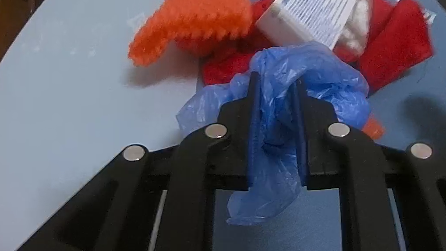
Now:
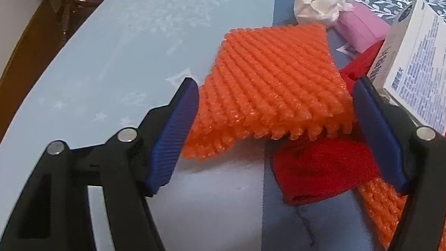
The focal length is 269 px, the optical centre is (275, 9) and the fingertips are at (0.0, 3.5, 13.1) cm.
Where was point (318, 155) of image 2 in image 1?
[235, 64]
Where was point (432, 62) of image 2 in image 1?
out of view
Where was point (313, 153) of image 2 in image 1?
[232, 63]
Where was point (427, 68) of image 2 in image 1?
out of view
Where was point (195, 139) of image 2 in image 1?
[141, 44]
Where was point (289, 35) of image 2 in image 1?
out of view
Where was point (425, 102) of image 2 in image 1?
[313, 19]
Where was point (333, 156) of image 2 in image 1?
[245, 62]
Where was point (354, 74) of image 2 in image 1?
[265, 4]
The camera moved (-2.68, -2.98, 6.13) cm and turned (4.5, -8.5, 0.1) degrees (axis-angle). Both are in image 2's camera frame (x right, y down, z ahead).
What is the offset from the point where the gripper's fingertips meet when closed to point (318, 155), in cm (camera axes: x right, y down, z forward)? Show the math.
Match in image 1: (235, 64)
Lens distortion: too large to triangulate
Estimated depth: about 14.7 cm
Right of the camera: about 2.7 cm
Down from the camera: about 9.0 cm
Offset = (right, down, depth) - fingertips = (2.7, 9.0, 14.7) - (0.0, 3.5, 13.1) = (2.7, 5.5, 1.6) cm
Between the fingers? no
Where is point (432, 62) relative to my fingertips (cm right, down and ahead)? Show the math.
Match in image 1: out of view, so can't triangulate
Estimated depth: about 14.7 cm
Right of the camera: about 10.0 cm
Down from the camera: about 3.3 cm
Offset = (right, down, depth) - fingertips = (10.0, 3.3, 14.7) - (0.0, 3.5, 13.1) = (10.0, -0.2, 1.6) cm
Between the fingers? no
